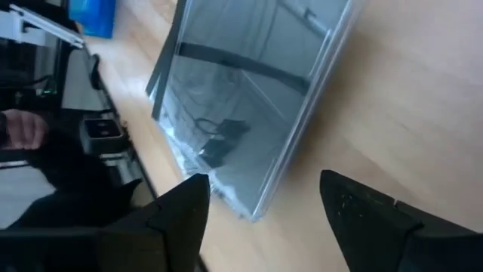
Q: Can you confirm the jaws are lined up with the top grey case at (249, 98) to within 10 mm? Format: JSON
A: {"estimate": false}
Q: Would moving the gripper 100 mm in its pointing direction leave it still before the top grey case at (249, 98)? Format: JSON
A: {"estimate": false}
